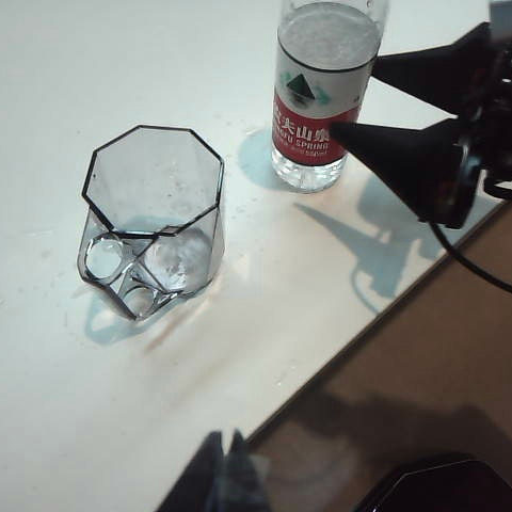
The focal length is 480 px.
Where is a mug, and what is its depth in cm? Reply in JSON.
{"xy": [153, 220], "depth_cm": 37.9}
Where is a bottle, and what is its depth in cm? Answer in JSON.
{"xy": [317, 101], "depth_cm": 32.4}
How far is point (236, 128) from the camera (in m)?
0.436
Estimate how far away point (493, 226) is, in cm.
41.9
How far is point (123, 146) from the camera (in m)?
0.299
